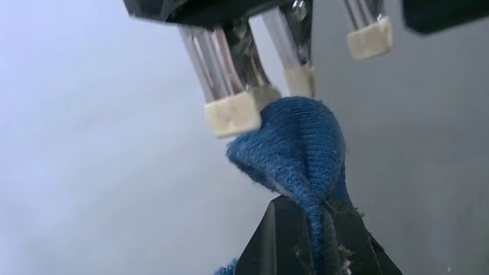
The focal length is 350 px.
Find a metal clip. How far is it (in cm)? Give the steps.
Pixel: (237, 87)
Edge pixels: (200, 83), (261, 64)
Span in pixels = sqrt((261 - 200)^2 + (83 - 64)^2) = 64 px
True span ≈ 2.0 cm
Depth = focal length * true span / span in pixels = 350 * 2.0 / 64 = 10.9 cm
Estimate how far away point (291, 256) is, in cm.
6.9
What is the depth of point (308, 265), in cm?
6.8
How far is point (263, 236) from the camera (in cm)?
7.7
